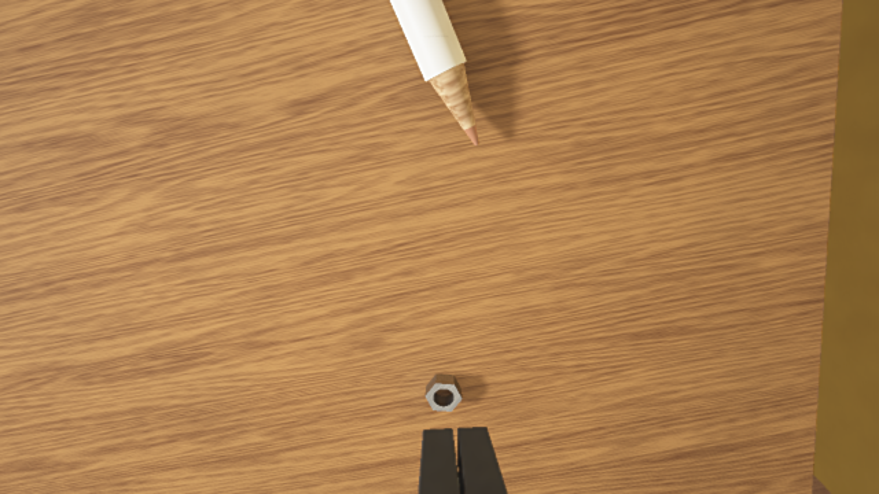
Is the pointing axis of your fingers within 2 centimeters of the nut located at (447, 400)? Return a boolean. false
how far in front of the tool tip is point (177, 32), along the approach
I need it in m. Something like 0.097 meters.
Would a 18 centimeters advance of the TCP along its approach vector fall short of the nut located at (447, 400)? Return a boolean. false
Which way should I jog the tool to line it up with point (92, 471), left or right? Looks like left.
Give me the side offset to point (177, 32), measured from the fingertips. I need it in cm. Something like 10.6 centimeters to the left.
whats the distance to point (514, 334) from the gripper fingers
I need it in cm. My estimate: 10.6 centimeters.
